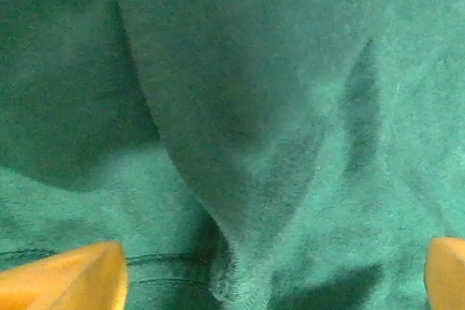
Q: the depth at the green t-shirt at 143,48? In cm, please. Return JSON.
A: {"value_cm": 11.3}
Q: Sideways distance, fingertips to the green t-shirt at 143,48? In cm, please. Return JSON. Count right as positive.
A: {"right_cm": -3.5}
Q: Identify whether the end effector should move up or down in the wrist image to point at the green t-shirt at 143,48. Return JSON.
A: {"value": "up"}
